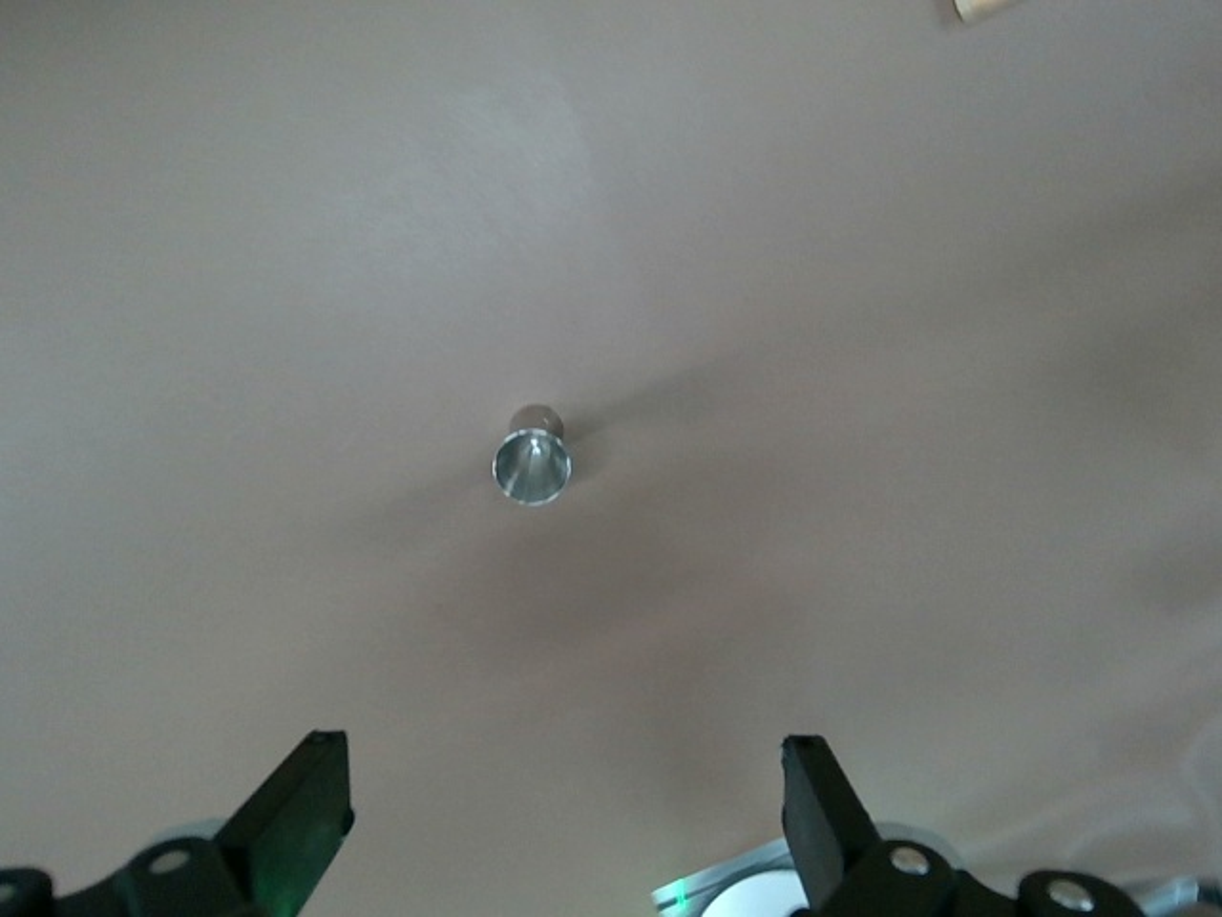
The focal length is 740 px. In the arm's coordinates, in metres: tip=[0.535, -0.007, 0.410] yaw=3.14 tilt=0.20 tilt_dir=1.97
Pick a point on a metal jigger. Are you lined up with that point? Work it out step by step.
Metal jigger: at (531, 467)
Spot straight below the gripper: (559, 401)
Error right in the picture ≈ -0.018 m
Error up in the picture ≈ -0.021 m
Picture right, in the arm's axes = (cos(yaw), sin(yaw)) = (cos(3.14), sin(3.14)) = (-1.000, 0.002)
Picture up, in the arm's axes = (-sin(yaw), cos(yaw)) = (-0.002, -1.000)
Move = error right × picture right + error up × picture up = -0.018 × (-1.000, 0.002) + (-0.021) × (-0.002, -1.000) = (0.018, 0.021) m
Target = tip + move = (0.535, -0.007) + (0.018, 0.021) = (0.553, 0.014) m
Distance to move = √(0.018² + 0.021²) = 0.028 m
Lined up (within 0.02 m)? 0.028 ≥ 0.02, so no
